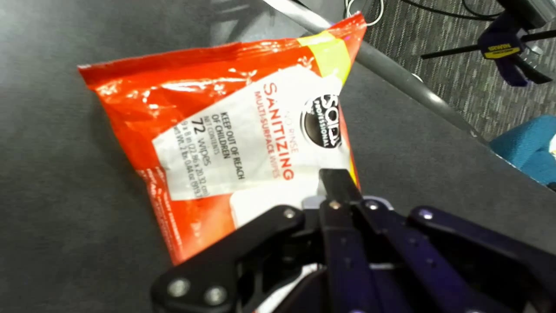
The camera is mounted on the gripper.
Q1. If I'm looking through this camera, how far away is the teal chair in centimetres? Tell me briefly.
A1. Close to 101.5 cm.

